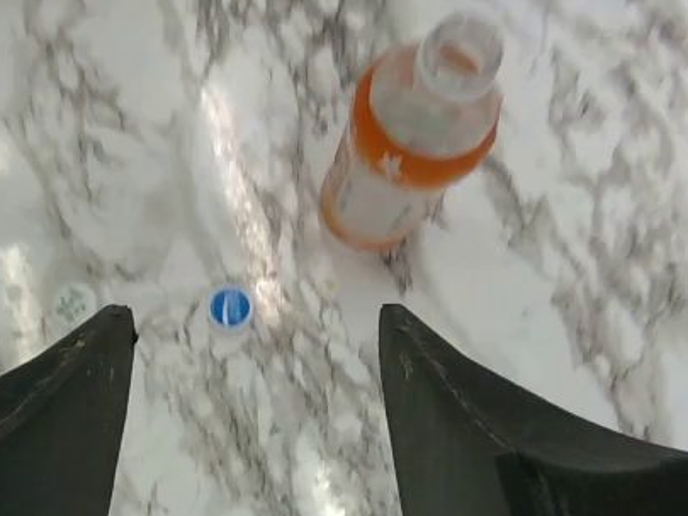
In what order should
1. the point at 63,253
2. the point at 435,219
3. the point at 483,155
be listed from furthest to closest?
1. the point at 435,219
2. the point at 63,253
3. the point at 483,155

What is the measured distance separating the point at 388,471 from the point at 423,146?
0.230 metres

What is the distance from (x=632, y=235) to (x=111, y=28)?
0.391 m

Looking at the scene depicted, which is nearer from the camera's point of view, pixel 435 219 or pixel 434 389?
pixel 434 389

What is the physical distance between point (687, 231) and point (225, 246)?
31.8cm

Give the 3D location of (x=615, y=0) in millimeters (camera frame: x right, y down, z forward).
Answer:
(203, -193, 511)

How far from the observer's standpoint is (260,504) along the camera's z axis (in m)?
0.406

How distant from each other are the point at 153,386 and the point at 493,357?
0.218 metres

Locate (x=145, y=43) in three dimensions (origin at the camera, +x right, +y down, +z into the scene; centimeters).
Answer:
(-14.0, -15.2, 45.4)

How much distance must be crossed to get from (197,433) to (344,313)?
4.68 inches

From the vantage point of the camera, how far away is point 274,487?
1.343 ft

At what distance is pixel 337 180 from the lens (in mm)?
366

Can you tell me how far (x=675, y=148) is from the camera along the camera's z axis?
19.37 inches

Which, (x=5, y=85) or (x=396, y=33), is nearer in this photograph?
(x=5, y=85)

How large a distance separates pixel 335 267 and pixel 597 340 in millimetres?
179

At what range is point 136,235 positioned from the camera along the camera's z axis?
42.8 centimetres

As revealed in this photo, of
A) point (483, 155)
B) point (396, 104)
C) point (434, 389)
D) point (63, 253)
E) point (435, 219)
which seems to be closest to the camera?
point (434, 389)

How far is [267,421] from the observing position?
0.416m

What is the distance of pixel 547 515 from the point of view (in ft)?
0.185

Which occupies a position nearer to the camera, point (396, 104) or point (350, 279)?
point (396, 104)

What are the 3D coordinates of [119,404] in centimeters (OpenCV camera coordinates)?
(-4.5, 3.0, 13.2)

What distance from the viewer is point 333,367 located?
1.406 ft

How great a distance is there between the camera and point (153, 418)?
407 mm
